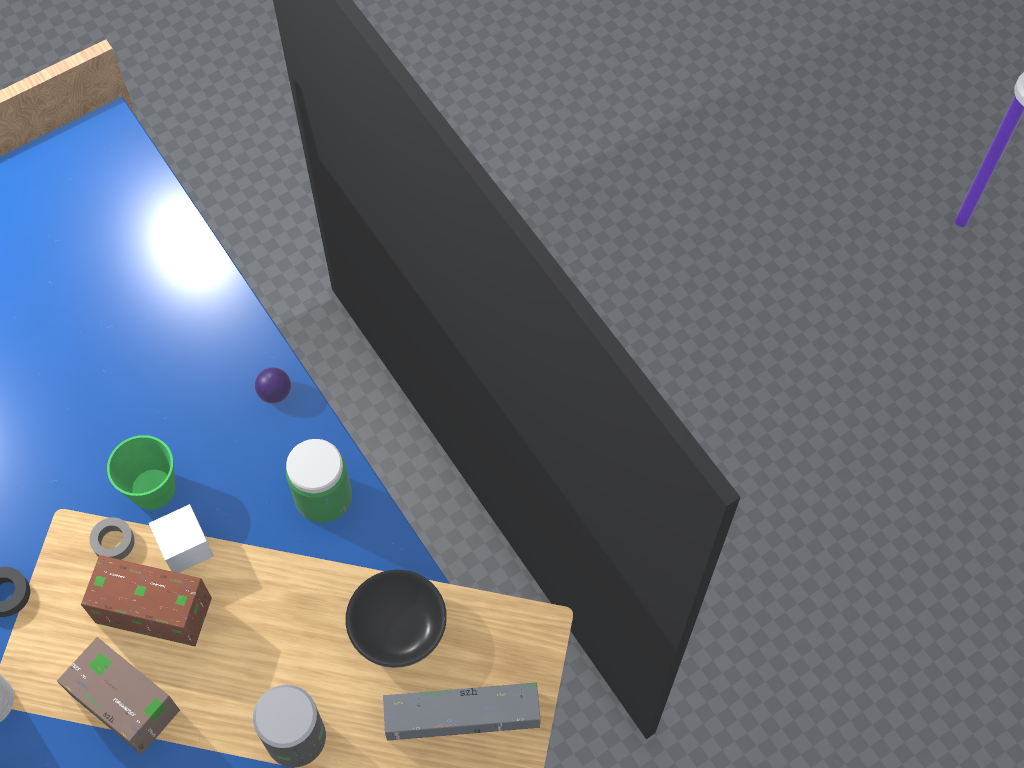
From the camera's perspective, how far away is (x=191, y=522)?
6.335ft

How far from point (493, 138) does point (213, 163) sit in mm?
606

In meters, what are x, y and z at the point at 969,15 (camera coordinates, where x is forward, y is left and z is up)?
(3.475, -1.041, 0.838)

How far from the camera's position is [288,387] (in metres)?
2.043

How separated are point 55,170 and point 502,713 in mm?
1044

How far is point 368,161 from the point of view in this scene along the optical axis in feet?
7.706

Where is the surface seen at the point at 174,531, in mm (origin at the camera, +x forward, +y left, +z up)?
(1925, 425, -186)

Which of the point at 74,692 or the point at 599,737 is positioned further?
the point at 599,737

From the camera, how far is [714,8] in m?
3.482

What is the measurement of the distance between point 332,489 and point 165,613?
9.89 inches

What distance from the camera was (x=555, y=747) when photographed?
273.1cm

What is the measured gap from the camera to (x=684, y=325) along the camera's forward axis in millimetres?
3115

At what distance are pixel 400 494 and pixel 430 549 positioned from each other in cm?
12.8

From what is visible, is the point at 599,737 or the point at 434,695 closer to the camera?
the point at 434,695

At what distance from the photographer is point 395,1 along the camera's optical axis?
3488 mm

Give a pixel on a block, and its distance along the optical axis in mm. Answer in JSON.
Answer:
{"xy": [181, 539], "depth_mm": 1921}

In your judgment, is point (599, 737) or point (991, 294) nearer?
point (599, 737)

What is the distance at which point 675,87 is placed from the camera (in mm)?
3382
